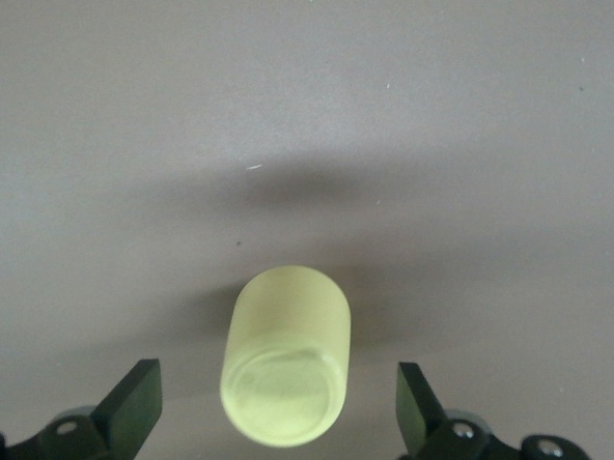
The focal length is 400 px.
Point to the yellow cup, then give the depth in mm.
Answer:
(287, 357), 169 mm

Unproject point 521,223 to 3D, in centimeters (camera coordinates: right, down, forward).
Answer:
(13.3, -0.4, 24.7)

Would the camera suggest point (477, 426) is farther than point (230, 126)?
No

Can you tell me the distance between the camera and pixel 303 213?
247mm

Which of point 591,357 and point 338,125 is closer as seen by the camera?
point 338,125

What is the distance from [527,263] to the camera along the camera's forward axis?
251mm

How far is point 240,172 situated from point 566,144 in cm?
19.9

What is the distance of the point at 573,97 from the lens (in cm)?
23.5

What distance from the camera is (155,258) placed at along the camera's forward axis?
25.2 centimetres

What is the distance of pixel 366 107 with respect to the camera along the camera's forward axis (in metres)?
0.24

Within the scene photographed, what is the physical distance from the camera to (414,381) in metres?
0.13

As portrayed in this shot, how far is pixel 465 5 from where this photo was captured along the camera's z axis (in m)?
0.23

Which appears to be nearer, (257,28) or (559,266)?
(257,28)

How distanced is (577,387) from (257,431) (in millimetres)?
221

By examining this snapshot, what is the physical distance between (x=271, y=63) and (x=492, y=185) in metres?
0.15

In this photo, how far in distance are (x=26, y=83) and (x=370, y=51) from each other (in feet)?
0.67

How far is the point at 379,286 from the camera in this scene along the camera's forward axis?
0.835 ft

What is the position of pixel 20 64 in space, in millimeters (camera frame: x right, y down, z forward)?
(-169, -97, 234)
